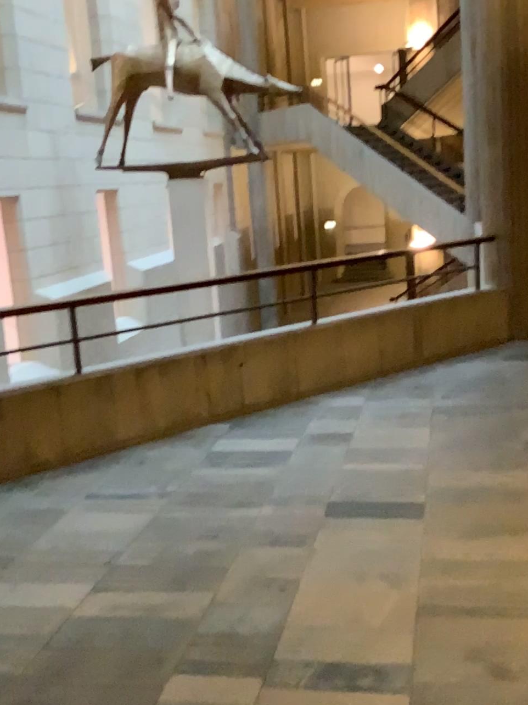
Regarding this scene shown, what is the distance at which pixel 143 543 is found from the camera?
12.5 feet

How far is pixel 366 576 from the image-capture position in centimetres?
336

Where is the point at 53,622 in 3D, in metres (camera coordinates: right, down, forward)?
(-0.76, 0.97, 3.20)

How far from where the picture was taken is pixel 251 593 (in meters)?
3.30

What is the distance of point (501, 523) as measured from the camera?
373 centimetres

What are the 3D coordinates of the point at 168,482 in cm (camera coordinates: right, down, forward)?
(-50, 68, 458)

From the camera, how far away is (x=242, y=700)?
8.60 ft

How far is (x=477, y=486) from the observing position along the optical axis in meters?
4.17

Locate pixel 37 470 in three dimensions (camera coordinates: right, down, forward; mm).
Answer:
(-1274, 658, 4962)

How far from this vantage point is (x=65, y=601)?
11.0 feet

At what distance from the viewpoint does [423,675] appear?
267 cm

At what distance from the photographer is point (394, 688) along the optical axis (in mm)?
2621
